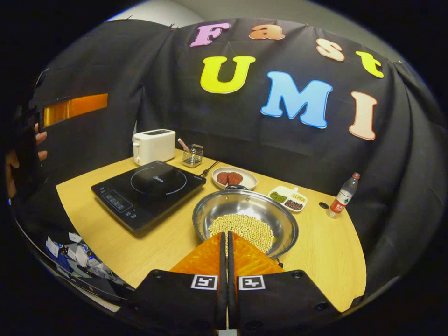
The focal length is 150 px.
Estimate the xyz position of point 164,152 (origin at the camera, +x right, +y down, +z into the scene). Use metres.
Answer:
(-0.300, -0.091, 0.718)

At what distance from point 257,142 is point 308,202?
1.478 feet

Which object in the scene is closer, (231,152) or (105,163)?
(231,152)

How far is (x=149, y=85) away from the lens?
2.962 ft

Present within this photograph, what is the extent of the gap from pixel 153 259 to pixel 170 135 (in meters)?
0.624

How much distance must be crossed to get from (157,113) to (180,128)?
0.241m

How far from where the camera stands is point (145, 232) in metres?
0.308

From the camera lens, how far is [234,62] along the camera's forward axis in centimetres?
69.3

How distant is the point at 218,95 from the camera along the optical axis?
31.51 inches

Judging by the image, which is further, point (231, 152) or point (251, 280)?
point (231, 152)

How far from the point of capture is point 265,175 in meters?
0.844

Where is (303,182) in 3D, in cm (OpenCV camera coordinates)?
(44.8, 9.5, 75.8)

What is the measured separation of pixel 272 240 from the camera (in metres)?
0.343

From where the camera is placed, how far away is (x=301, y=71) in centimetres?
58.1

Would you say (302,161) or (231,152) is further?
(231,152)

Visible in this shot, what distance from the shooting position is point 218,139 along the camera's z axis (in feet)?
2.920

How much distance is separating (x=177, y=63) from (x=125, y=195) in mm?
1043

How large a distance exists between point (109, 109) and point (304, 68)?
1.507 m

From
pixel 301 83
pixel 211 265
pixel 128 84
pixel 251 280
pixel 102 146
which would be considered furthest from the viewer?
pixel 102 146

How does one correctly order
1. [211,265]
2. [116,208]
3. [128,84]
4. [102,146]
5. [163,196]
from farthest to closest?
[102,146] > [128,84] > [163,196] > [116,208] > [211,265]

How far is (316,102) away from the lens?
612 millimetres

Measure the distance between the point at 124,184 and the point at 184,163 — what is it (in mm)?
381

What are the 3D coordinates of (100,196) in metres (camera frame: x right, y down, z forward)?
(-0.350, 0.087, 0.313)
